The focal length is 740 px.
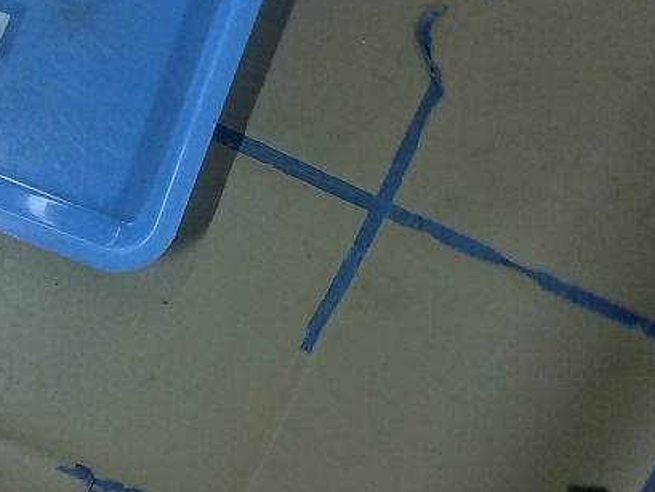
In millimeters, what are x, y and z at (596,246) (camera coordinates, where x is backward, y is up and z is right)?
(-454, 0, 161)

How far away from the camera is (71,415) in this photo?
468 millimetres

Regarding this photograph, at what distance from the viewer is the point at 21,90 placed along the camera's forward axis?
42.5cm

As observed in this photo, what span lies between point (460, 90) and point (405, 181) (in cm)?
6.1

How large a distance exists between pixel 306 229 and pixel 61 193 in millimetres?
149

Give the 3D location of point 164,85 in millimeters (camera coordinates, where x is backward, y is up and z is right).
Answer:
(-426, 94, -95)

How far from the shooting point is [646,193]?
1.472 feet

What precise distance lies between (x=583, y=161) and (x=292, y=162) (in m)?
0.171

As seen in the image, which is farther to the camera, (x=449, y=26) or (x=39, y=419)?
(x=39, y=419)

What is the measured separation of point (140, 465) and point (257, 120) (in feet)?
0.768

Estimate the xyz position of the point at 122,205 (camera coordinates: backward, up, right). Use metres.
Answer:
(-0.439, 0.024, -0.123)

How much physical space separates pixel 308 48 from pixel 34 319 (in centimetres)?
23.7

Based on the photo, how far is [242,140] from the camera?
43.4cm

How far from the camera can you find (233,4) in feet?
1.279

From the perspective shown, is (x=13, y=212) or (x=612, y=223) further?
(x=612, y=223)

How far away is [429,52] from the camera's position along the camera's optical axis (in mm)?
428

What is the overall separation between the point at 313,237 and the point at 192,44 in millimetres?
134

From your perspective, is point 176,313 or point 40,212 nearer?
point 40,212

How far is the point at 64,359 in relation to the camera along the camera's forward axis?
0.460 metres

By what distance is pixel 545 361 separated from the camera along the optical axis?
469 millimetres

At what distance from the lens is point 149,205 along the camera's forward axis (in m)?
0.433
